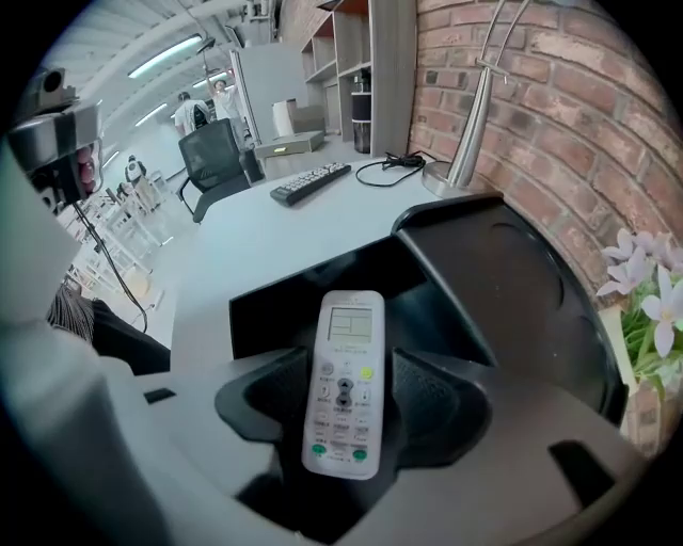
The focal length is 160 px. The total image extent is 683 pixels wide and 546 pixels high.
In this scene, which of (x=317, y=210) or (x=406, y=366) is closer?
(x=406, y=366)

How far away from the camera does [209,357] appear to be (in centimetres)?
12.5

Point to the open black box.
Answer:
(503, 277)

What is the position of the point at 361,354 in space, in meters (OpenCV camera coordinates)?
(0.010, 0.054, 0.098)

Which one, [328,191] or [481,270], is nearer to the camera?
[481,270]

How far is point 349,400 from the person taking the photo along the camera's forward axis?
0.269 feet

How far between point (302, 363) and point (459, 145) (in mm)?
390

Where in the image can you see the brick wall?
(556, 97)

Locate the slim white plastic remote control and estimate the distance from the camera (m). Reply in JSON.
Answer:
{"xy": [343, 384], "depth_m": 0.088}

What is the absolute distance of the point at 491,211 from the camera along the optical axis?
0.361 ft

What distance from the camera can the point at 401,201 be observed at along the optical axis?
248 mm

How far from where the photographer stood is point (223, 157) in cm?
105.4

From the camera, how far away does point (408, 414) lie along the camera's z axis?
65 mm

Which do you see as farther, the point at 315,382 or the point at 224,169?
the point at 224,169

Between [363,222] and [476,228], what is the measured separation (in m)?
0.14

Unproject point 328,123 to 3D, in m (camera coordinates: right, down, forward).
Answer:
(-0.097, -0.830, 0.701)

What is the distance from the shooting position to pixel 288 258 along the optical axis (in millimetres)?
189

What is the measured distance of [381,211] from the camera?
0.23 meters

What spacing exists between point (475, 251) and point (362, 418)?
0.434ft

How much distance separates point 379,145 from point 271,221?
415mm
